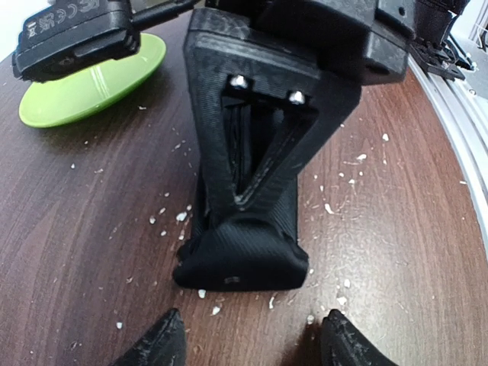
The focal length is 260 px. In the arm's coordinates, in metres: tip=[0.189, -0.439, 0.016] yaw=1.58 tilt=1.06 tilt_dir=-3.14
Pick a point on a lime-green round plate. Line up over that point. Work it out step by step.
Lime-green round plate: at (65, 101)
Going straight down, the gripper lands at: (253, 325)
Offset right in the image ≈ -0.173 m
Offset up in the image ≈ 0.162 m
Image right, in the arm's axes = (cos(yaw), sin(yaw)) = (cos(1.58), sin(1.58)) = (-0.009, 1.000)
Image up, in the arm's axes = (-sin(yaw), cos(yaw)) = (-1.000, -0.009)
Move = offset right · image right + offset up · image up = -0.173 · (-0.009, 1.000) + 0.162 · (-1.000, -0.009) = (-0.160, -0.174) m
New position = tip + move = (0.189, -0.439) + (-0.160, -0.174) = (0.029, -0.613) m
Length of the move = √((-0.160)² + (-0.174)²) = 0.236 m
Lined up before moving (within 0.02 m)? 0.236 ≥ 0.02, so no
